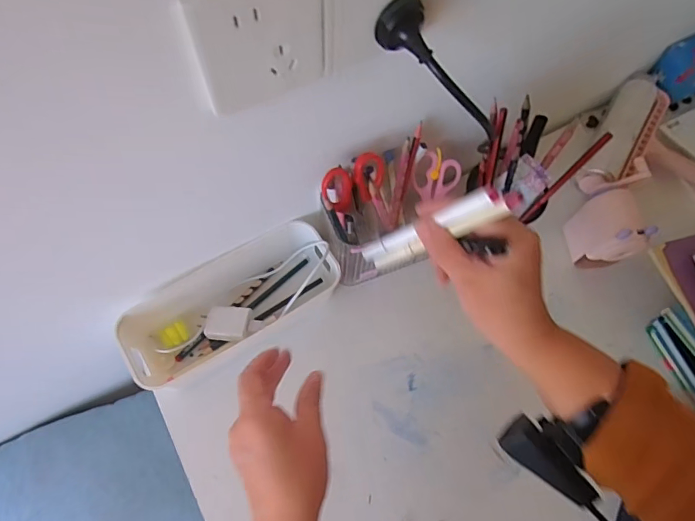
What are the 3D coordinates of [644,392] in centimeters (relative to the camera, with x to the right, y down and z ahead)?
(18.3, 8.3, 28.9)

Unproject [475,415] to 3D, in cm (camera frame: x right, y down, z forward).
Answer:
(14.1, 17.4, 50.9)

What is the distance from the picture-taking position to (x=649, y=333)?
553 millimetres

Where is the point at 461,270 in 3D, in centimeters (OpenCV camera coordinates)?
(7.8, 0.8, 32.2)

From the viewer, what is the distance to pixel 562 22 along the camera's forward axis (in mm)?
1254

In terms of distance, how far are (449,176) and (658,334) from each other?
302mm

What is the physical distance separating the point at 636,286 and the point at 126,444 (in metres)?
0.68

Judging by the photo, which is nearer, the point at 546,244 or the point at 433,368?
the point at 433,368

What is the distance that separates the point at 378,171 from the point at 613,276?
32.3 centimetres

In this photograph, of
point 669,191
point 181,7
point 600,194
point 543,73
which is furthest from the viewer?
point 543,73

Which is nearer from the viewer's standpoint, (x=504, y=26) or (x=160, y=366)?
(x=160, y=366)

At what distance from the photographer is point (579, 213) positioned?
1.927 ft

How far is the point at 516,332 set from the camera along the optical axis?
315 millimetres

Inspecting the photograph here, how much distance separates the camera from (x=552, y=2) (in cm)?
125.3

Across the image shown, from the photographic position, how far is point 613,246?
539mm

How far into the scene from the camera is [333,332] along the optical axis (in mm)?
535

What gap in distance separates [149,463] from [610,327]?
2.032 feet

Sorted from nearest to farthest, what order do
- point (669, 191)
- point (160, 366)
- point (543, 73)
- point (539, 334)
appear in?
1. point (539, 334)
2. point (160, 366)
3. point (669, 191)
4. point (543, 73)

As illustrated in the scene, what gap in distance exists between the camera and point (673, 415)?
280 millimetres

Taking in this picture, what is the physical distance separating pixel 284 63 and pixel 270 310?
0.983 feet

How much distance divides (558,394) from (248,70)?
0.980 feet

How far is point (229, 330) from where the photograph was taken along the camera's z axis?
1.749 feet
